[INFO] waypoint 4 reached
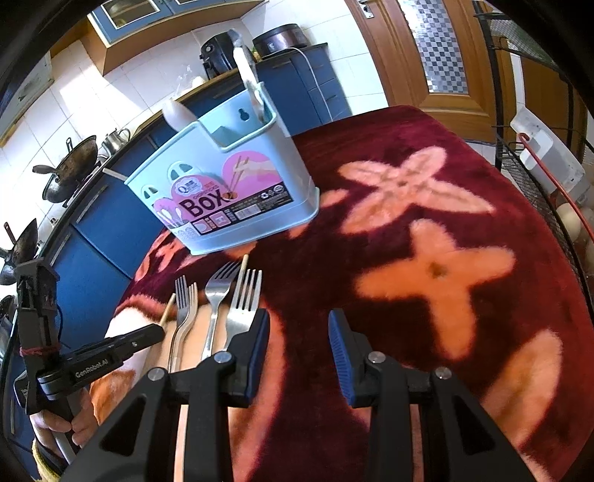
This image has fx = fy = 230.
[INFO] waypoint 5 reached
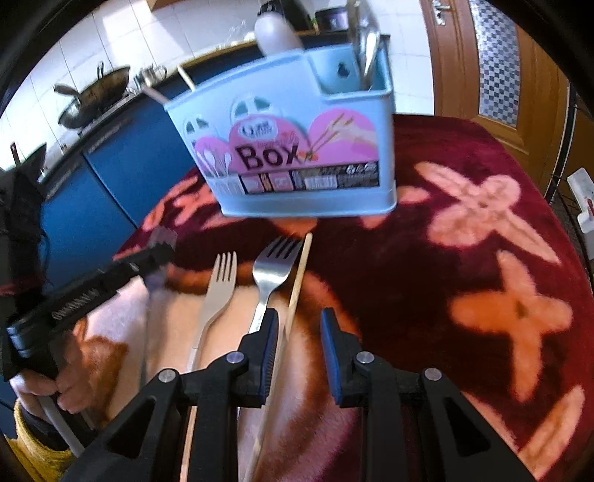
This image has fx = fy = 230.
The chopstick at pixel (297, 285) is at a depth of 15 centimetres.
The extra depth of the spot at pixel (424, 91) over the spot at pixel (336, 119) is 84 centimetres.
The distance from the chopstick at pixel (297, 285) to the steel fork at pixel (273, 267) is 2 centimetres.
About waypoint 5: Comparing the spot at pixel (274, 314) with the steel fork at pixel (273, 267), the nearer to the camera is the spot at pixel (274, 314).
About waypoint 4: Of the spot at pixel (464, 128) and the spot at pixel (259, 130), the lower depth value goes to the spot at pixel (259, 130).
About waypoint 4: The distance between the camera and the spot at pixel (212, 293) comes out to 19 centimetres.
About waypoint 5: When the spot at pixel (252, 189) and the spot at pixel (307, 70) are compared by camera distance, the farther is the spot at pixel (252, 189).
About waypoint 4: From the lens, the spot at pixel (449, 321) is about 10 centimetres away.
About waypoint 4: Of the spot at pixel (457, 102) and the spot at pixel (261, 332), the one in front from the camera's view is the spot at pixel (261, 332).
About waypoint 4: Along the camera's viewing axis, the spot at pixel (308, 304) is 16 centimetres out.
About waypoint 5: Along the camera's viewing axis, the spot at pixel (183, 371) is 13 centimetres out.
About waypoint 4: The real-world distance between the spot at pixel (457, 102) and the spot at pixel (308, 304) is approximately 147 centimetres.
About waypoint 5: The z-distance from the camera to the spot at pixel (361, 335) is 12 centimetres.
